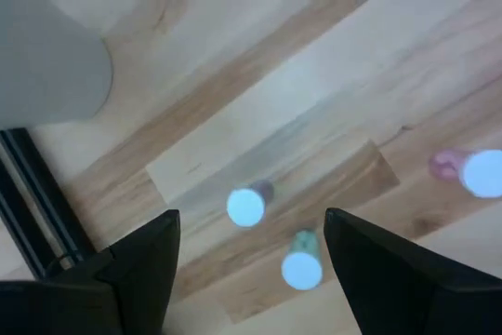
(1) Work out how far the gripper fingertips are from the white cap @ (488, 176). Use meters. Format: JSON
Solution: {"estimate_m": 0.146}
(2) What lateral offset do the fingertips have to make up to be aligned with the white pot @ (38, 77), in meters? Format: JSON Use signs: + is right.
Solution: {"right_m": -0.145}
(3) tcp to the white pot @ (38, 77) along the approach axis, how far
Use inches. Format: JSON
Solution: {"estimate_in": 5.0}
